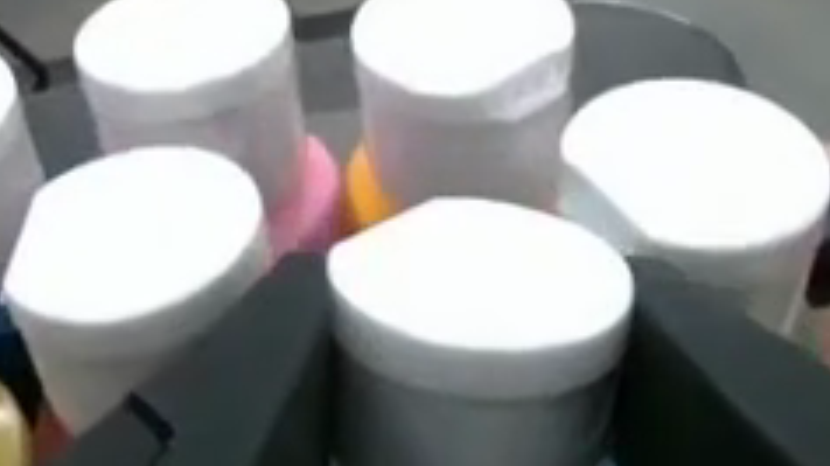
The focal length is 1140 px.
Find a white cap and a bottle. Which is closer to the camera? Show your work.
White cap: at (138, 257), depth ≈ 10.3 cm
Bottle: at (467, 22), depth ≈ 13.3 cm
Comparison: 10.3 < 13.3
Closer to the camera: white cap
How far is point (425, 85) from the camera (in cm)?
12.6
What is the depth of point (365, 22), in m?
0.135
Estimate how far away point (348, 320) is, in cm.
9.4
